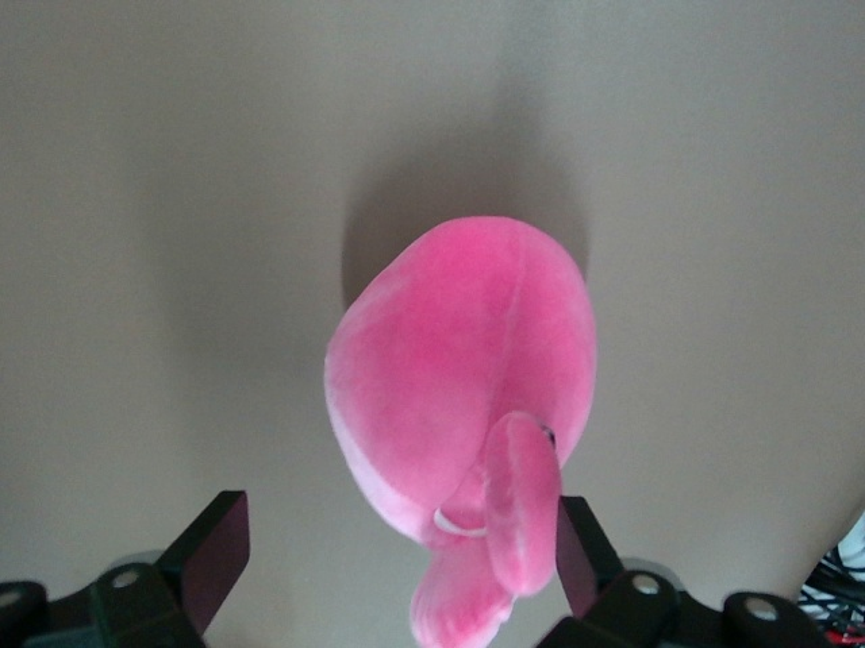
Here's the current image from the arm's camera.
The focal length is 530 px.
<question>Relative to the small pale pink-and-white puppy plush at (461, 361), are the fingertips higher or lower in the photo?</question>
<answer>Lower.</answer>
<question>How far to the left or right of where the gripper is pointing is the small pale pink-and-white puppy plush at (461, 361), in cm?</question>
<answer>Right by 2.1 centimeters.</answer>
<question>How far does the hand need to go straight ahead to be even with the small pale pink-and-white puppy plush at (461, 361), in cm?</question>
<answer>Approximately 6.1 centimeters.</answer>
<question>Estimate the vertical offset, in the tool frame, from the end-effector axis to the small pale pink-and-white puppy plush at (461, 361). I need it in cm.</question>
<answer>Up by 4.4 centimeters.</answer>
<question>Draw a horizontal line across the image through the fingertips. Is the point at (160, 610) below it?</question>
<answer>Yes.</answer>
